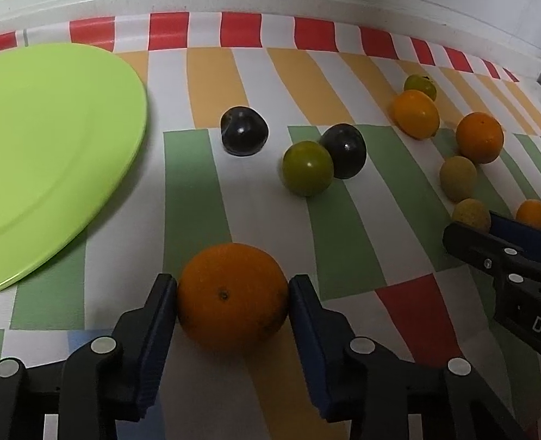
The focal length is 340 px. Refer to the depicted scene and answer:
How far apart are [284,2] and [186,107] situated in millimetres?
160

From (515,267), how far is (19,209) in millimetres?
235

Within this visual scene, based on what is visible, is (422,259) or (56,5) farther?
(56,5)

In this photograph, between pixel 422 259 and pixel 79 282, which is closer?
pixel 79 282

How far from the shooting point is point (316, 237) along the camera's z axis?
0.542ft

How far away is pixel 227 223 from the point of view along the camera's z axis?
161mm

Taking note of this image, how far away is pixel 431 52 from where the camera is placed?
1.084ft

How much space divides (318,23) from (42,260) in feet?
1.013

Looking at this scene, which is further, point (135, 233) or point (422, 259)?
point (422, 259)

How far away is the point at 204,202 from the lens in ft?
0.542

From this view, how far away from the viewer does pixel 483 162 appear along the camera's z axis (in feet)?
0.728

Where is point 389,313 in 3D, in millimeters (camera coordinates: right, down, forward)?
(57, 44, 148)

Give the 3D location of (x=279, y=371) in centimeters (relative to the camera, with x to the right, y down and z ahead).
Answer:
(0.5, 6.1, 12.5)

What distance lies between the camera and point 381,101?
0.251 metres

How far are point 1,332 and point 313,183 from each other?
165mm

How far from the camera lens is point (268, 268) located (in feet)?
0.377

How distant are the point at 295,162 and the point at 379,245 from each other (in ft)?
0.202

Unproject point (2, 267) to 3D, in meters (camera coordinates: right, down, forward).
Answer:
(-0.111, 0.022, 0.106)

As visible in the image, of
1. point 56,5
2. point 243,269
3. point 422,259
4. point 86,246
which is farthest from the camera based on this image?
point 56,5

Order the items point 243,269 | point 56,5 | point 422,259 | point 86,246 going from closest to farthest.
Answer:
point 243,269, point 86,246, point 422,259, point 56,5

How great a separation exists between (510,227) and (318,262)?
0.122 metres

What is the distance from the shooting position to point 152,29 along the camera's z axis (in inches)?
9.51

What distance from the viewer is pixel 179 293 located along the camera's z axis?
111mm
